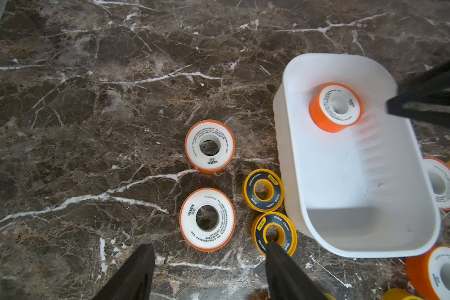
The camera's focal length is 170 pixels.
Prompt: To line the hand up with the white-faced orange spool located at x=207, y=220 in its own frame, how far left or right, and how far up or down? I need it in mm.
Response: Shift 2 mm left and 98 mm down.

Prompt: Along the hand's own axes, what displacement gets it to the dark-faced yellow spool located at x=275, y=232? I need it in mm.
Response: Move the gripper 93 mm right, 113 mm down and 106 mm forward.

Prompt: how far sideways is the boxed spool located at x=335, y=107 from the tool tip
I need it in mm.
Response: 202 mm right, more or less.

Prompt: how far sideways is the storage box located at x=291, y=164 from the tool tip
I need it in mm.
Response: 100 mm right, more or less.

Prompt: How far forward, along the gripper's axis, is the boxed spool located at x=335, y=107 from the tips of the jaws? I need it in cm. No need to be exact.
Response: Estimated 21 cm.

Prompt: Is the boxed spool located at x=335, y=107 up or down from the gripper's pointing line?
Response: In the gripper frame, the vertical direction toward the boxed spool located at x=335, y=107 is up.

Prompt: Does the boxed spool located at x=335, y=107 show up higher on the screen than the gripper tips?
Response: Yes.

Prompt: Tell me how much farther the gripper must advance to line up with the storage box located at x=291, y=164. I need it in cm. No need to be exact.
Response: 12 cm more.

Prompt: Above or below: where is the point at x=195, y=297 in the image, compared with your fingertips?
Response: In the image, the point at x=195, y=297 is below the fingertips.

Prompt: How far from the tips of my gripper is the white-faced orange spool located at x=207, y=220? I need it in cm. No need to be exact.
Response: 15 cm, roughly.

